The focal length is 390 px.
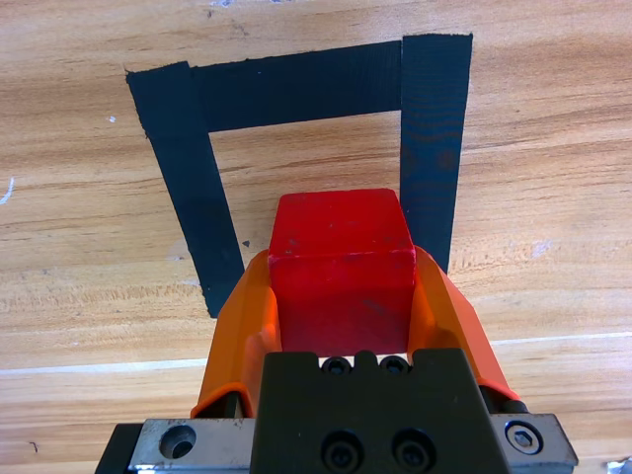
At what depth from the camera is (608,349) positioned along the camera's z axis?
182 millimetres

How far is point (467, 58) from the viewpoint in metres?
0.113

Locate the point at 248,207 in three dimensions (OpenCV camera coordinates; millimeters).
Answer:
(-24, -12, 142)

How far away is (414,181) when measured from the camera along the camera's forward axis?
135mm

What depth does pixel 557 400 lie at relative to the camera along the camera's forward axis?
205 mm

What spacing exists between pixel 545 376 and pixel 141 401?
212 mm

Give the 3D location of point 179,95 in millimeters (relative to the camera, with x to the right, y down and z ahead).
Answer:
(-42, -45, 120)

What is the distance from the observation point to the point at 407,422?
66 mm

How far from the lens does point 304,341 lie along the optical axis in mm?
120

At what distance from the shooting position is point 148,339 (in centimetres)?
18.2

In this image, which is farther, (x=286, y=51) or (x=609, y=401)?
(x=609, y=401)

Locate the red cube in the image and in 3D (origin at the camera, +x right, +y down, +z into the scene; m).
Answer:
(341, 261), at (0.007, 0.006, 0.106)

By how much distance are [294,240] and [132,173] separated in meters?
0.067

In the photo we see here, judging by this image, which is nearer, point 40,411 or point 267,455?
point 267,455

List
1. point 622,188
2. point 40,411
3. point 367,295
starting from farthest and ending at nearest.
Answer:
point 40,411, point 622,188, point 367,295

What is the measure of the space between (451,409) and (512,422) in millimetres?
15

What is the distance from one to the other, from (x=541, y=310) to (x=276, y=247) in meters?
0.128

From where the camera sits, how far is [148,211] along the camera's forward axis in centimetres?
14.3
